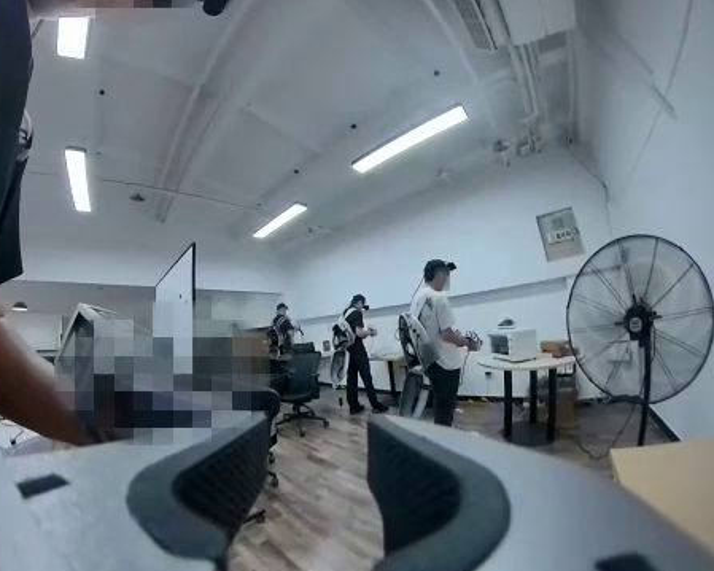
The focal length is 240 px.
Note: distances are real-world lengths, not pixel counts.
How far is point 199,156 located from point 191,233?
79.59 inches

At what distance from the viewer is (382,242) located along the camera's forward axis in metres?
4.087

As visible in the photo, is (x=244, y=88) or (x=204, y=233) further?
(x=204, y=233)

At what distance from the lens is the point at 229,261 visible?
456.2 centimetres

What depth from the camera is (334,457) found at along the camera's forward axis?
1950 mm

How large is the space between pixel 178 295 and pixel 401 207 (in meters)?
3.490

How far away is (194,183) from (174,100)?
1.480m

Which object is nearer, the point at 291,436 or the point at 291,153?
the point at 291,436

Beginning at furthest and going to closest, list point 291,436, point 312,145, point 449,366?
1. point 312,145
2. point 291,436
3. point 449,366

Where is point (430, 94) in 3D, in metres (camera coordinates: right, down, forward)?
(0.858, -2.081, 2.286)

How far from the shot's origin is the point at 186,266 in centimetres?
118.7

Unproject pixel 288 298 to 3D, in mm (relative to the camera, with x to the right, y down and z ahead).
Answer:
(-1600, 292, 5461)

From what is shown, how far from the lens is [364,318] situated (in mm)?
4305

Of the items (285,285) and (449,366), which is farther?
(285,285)

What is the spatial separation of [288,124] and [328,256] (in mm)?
2660

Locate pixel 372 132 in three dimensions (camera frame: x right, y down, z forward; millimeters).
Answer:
(244, -1912, 2796)

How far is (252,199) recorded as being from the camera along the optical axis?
3.797 m

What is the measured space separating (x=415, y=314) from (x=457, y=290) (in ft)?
5.570

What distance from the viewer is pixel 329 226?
4630 millimetres

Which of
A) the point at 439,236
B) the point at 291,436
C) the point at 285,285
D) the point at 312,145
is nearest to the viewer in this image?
the point at 291,436

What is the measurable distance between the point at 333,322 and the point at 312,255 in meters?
1.508

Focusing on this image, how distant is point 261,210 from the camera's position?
4.017 m

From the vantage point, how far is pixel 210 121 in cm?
216.4
